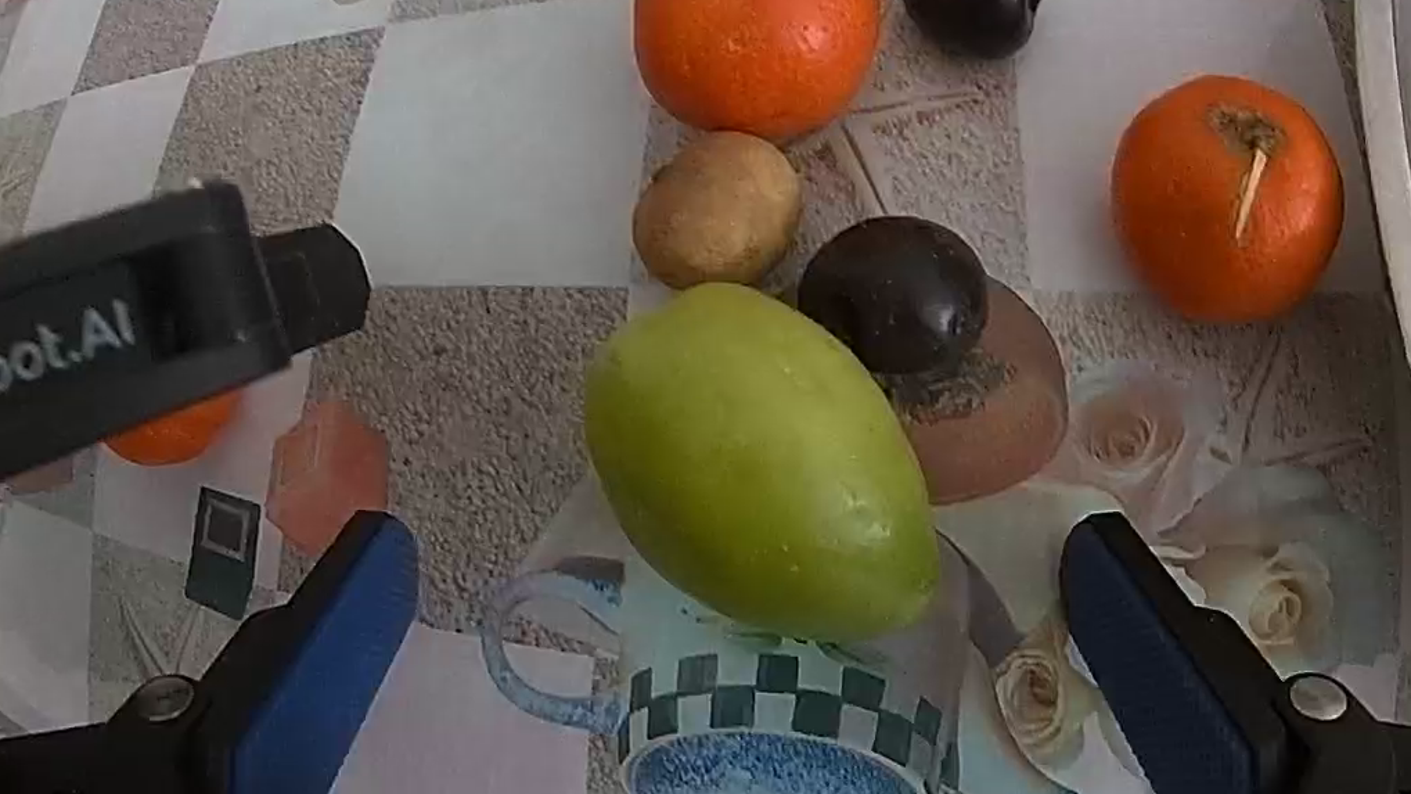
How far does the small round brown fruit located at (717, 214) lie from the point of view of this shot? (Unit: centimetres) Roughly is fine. 12 centimetres.
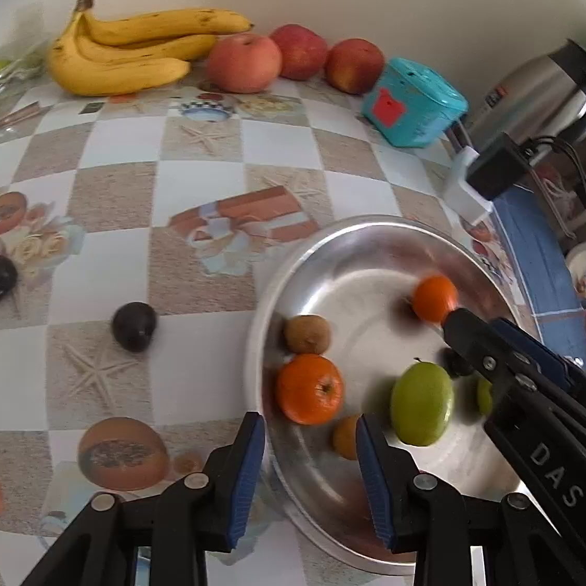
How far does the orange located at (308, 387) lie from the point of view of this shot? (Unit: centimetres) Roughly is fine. 15 centimetres.
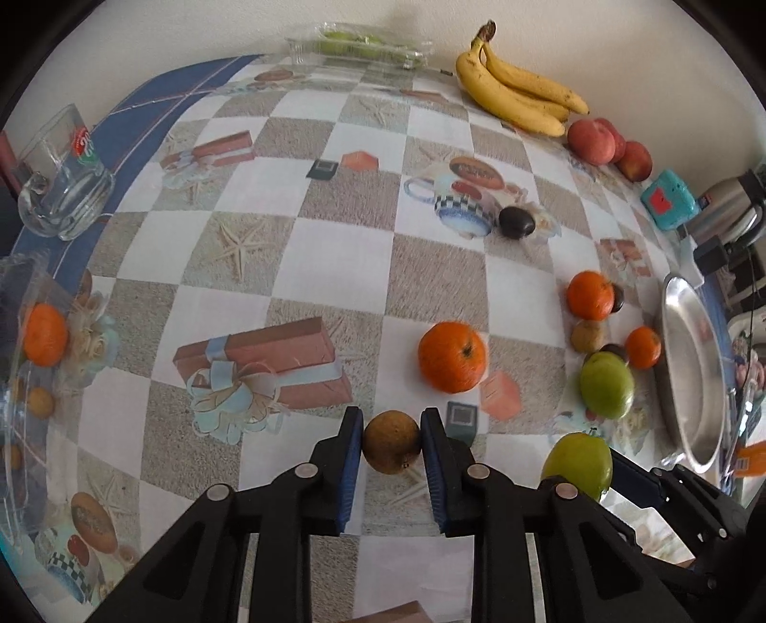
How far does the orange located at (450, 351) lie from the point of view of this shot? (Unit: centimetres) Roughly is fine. 14 centimetres.
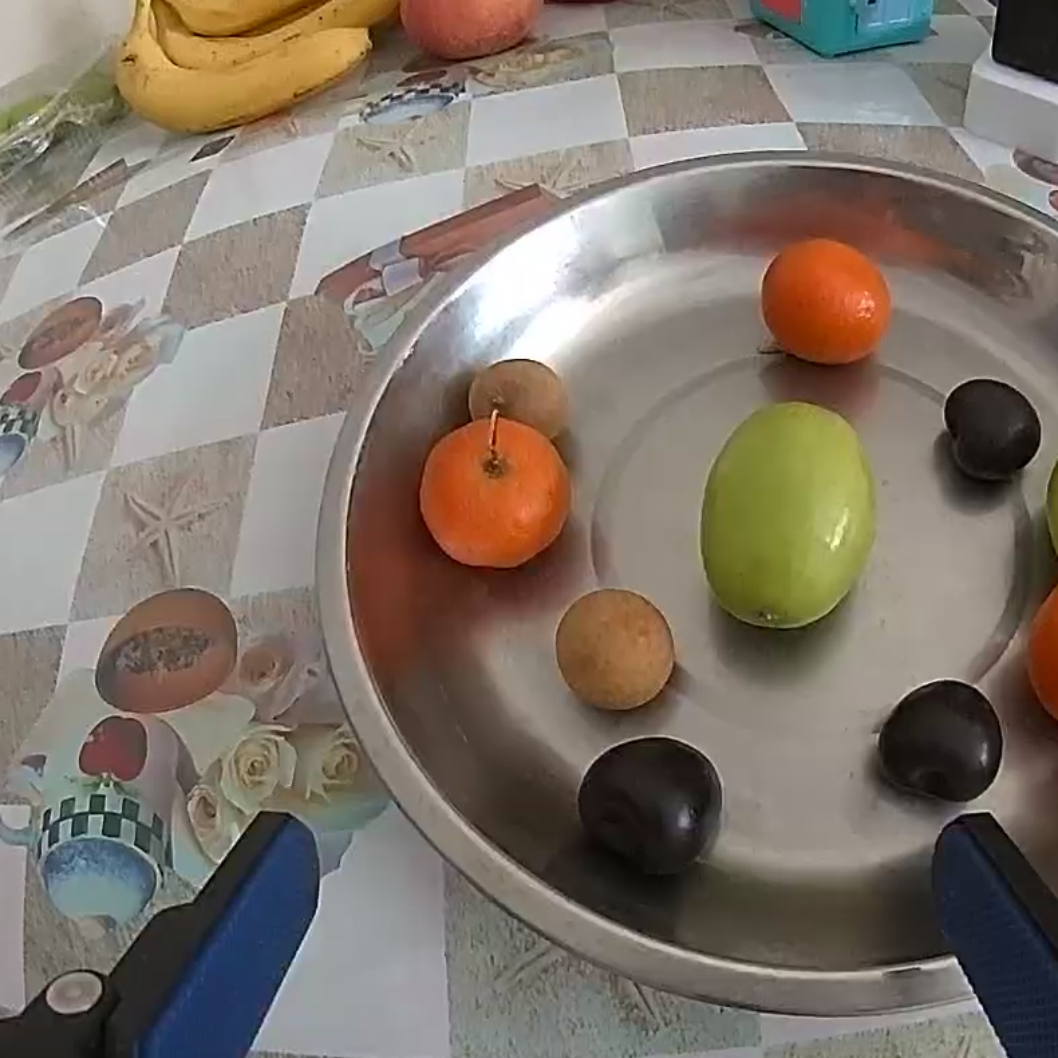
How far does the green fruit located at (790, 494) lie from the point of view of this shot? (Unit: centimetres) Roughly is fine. 16 centimetres.
